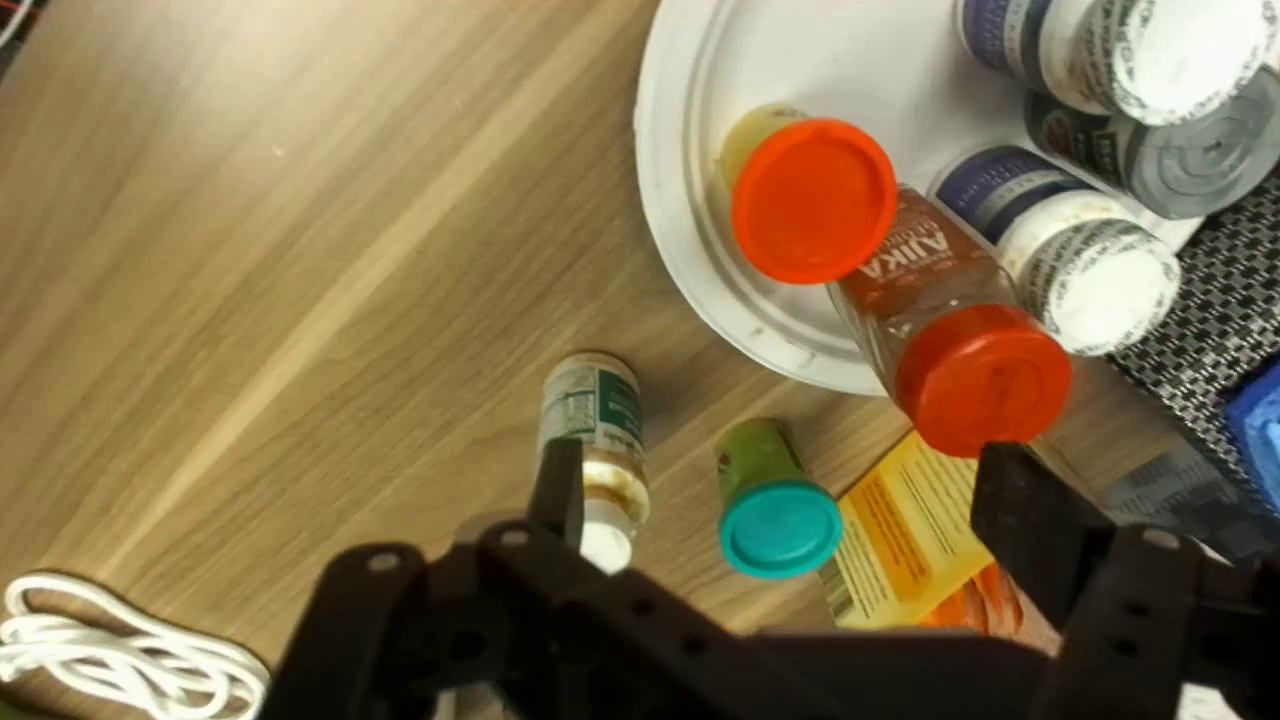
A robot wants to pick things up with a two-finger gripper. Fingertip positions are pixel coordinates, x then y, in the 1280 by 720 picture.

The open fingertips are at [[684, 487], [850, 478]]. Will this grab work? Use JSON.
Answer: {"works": true}

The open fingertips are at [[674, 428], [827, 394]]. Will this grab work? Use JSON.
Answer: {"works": false, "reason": "slips"}

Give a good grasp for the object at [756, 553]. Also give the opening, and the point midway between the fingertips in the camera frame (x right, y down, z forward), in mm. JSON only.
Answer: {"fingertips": [[689, 507], [845, 464]], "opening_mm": 71, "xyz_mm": [54, 54, 323]}

